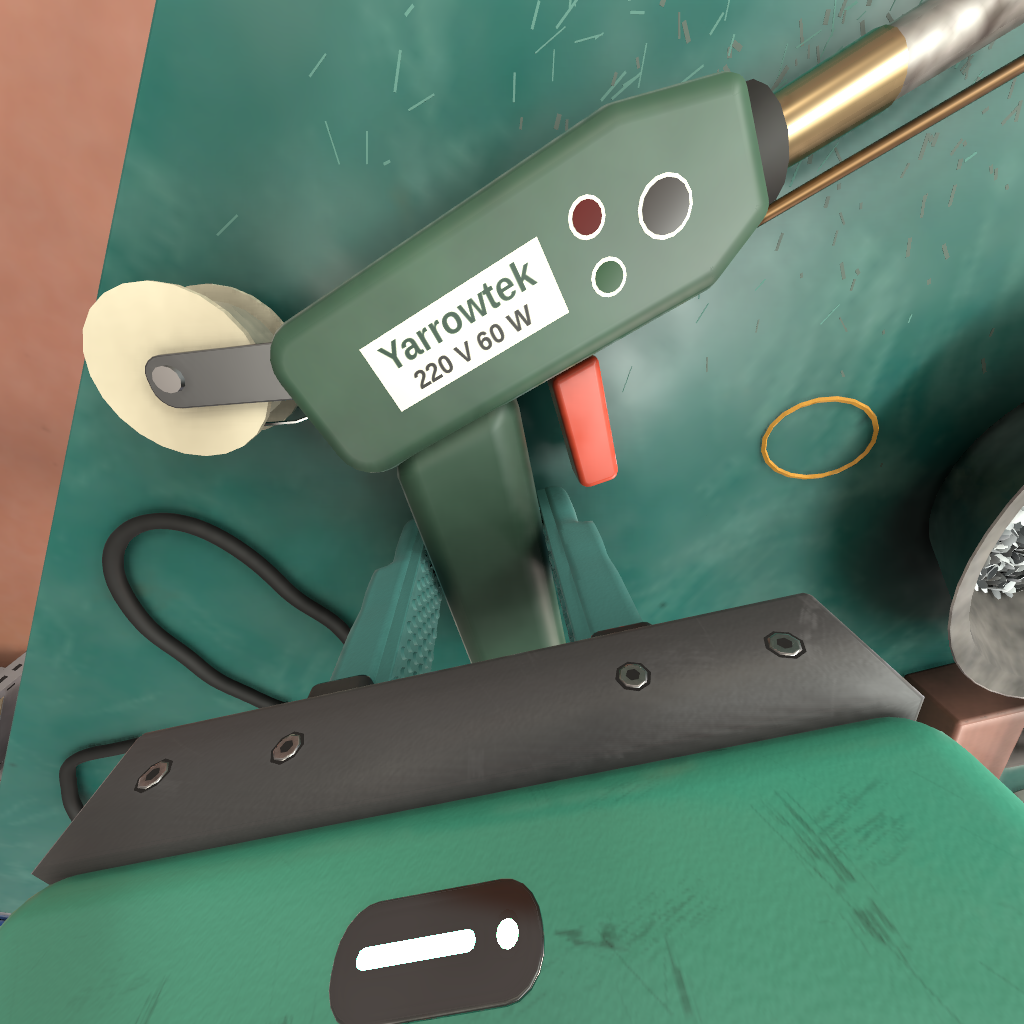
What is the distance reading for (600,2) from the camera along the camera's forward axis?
0.099 metres

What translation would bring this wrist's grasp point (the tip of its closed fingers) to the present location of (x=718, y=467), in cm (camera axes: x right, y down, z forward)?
(8.8, -2.2, 0.6)

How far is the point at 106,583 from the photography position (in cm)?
15.8

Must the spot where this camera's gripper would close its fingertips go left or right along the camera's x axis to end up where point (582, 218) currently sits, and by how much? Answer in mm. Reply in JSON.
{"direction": "right", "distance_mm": 23}

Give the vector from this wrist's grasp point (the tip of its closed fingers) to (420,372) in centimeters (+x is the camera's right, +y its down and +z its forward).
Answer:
(-1.3, -3.7, -5.7)

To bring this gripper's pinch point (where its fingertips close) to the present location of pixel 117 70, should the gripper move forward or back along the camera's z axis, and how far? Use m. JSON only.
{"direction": "forward", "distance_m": 0.466}

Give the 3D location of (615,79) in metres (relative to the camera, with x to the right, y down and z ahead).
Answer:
(0.027, -0.111, 0.105)

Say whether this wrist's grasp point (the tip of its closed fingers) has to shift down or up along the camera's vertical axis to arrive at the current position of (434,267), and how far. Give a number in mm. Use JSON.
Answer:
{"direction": "up", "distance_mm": 56}

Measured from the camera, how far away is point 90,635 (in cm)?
17.5

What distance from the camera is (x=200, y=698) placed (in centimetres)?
19.7

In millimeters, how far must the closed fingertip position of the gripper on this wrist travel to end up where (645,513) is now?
64

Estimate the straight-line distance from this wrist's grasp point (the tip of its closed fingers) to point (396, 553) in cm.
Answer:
3.7

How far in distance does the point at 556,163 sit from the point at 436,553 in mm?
96

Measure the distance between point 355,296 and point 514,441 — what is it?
0.159 ft

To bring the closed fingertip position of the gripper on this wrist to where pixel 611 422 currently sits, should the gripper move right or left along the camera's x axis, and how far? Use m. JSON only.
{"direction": "right", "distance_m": 0.044}

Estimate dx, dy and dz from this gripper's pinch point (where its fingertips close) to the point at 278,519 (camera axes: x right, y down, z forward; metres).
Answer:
(-0.080, -0.002, 0.004)

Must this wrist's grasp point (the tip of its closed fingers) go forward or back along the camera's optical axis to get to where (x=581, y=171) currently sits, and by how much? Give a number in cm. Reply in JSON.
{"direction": "back", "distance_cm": 7.2}

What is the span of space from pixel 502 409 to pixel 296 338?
49 mm

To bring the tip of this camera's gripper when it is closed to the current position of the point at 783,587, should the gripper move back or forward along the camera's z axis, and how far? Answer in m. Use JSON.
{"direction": "forward", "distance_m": 0.036}

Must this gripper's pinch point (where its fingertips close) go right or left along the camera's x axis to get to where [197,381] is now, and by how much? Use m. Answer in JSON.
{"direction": "left", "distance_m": 0.065}
